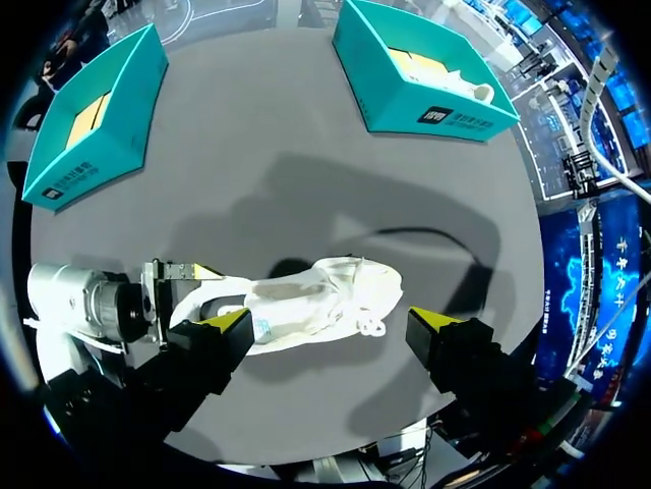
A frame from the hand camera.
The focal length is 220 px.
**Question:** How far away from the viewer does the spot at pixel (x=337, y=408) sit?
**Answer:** 282 mm

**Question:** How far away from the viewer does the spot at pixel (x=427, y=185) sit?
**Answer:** 364 mm

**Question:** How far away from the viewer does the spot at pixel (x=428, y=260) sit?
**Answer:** 347 mm

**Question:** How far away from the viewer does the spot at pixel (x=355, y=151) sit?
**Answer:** 340 mm

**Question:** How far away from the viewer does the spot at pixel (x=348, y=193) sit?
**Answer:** 328 mm

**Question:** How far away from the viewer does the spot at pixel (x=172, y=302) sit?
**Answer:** 251 mm

